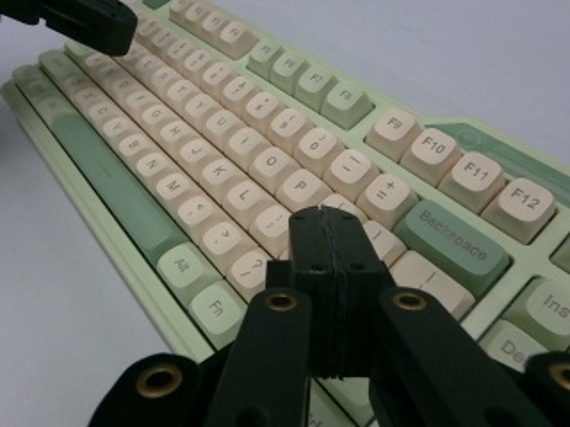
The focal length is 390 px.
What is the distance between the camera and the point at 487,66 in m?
0.226

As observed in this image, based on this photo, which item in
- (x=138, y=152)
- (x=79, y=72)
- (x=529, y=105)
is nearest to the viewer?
(x=138, y=152)

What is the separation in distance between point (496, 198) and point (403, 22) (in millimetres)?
177

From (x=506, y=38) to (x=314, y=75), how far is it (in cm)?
14.2

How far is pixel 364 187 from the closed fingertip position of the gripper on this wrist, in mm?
49

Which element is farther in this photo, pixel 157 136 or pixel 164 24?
pixel 164 24

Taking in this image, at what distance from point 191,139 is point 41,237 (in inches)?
3.78

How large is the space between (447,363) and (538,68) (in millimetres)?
232

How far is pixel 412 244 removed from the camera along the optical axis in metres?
0.136

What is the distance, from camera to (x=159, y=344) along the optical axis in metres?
0.159

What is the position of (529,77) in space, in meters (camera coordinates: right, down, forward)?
(0.138, -0.077, 0.217)

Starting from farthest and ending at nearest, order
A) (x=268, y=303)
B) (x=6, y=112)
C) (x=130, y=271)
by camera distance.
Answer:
(x=6, y=112), (x=130, y=271), (x=268, y=303)

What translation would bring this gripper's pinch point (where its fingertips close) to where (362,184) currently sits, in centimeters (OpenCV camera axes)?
(2.1, -2.0, 3.9)

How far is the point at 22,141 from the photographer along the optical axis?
0.811 ft

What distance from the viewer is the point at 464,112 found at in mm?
208

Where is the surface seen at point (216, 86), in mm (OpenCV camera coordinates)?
(-35, -65, 199)

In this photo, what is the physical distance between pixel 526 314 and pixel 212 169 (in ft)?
0.419

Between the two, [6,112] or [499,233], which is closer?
[499,233]

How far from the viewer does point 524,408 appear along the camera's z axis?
47 millimetres

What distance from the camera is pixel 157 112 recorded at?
0.198 m

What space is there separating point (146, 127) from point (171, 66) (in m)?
0.049

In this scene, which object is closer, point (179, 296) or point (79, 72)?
point (179, 296)

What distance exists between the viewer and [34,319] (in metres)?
0.174

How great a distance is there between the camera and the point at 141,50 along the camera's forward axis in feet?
0.763

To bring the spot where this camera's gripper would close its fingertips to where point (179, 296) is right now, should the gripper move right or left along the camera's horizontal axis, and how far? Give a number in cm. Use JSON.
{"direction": "left", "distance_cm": 4.8}

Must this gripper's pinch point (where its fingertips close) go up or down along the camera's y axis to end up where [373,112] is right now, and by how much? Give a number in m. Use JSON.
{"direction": "up", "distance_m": 0.054}

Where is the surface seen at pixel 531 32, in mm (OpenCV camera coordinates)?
(154, -113, 239)
